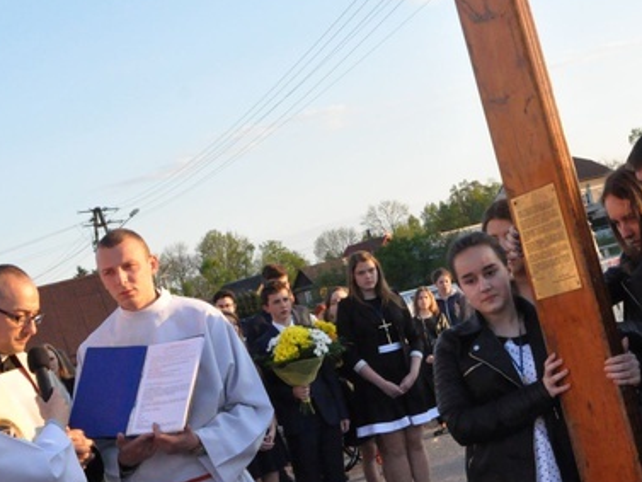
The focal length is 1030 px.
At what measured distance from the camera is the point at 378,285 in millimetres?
8932

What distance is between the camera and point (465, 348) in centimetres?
396

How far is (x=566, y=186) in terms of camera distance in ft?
10.9

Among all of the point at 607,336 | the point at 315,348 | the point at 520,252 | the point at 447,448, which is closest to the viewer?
the point at 607,336

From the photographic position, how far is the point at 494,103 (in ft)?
11.3

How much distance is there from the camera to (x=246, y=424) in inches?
178

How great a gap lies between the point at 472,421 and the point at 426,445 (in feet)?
31.4

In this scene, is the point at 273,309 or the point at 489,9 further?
the point at 273,309

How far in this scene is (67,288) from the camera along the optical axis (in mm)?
23208

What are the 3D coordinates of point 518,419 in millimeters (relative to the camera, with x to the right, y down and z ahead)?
(717, 651, 3664)

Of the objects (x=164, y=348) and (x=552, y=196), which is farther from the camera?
(x=164, y=348)

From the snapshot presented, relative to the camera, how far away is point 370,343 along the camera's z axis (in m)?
8.96

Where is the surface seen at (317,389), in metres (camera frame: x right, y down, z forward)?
(-0.03, 1.25, 8.65)

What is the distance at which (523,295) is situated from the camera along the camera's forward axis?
13.5 feet

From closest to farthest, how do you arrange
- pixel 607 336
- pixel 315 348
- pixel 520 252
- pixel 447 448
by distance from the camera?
pixel 607 336 < pixel 520 252 < pixel 315 348 < pixel 447 448

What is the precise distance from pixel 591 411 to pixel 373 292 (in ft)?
18.4

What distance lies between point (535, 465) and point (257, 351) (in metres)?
5.17

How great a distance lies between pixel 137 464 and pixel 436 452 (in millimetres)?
8552

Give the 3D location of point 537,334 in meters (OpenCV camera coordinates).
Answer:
(0.84, 0.36, 3.91)

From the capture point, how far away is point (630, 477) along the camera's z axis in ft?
10.8

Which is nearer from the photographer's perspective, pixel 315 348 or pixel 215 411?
pixel 215 411

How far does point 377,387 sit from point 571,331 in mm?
5454

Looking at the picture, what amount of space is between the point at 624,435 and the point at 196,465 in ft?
6.40
